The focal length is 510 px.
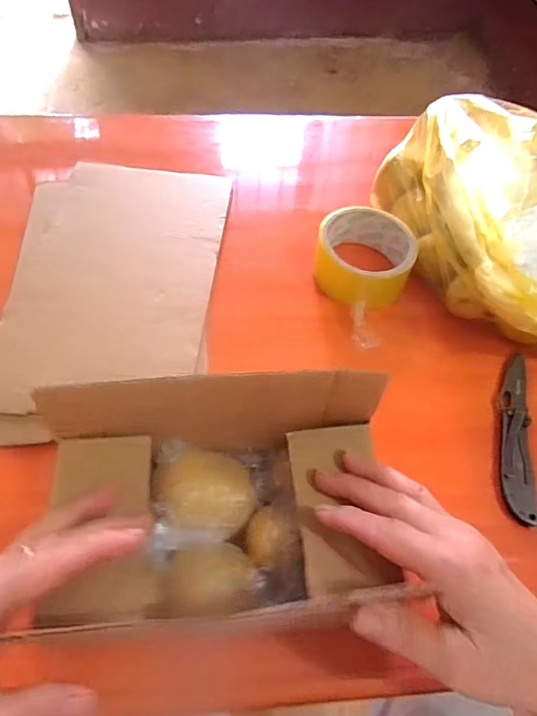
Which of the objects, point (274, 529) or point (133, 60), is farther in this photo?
point (133, 60)

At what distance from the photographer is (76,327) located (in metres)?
0.445

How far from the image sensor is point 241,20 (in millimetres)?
2166

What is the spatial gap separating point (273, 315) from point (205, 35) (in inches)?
85.06

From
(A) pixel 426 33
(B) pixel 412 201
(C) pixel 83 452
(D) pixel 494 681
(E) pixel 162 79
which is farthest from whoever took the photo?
(A) pixel 426 33

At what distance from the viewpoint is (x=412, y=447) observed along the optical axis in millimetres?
484

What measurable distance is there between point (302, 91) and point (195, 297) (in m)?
1.898

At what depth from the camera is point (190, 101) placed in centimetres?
178.5

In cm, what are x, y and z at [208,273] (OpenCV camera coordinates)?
(-5.8, -8.2, 48.4)

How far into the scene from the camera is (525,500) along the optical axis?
1.260 ft

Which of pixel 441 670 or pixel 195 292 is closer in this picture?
pixel 441 670

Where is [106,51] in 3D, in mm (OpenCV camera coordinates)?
(-670, -1267, 2025)

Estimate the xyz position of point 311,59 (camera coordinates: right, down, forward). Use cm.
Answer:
(20.5, -142.8, 235.7)

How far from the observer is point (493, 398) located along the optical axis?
0.447 metres

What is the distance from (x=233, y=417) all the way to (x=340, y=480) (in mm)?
80

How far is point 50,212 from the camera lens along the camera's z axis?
1.696 ft

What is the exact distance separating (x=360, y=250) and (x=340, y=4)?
7.279 feet

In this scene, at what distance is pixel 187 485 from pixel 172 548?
0.038m

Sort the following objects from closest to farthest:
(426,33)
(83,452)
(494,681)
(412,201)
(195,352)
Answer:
(494,681) → (83,452) → (195,352) → (412,201) → (426,33)

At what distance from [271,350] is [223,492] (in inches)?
6.70

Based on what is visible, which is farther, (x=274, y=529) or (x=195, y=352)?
(x=195, y=352)

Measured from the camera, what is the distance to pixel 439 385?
467mm

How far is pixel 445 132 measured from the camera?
1.502ft
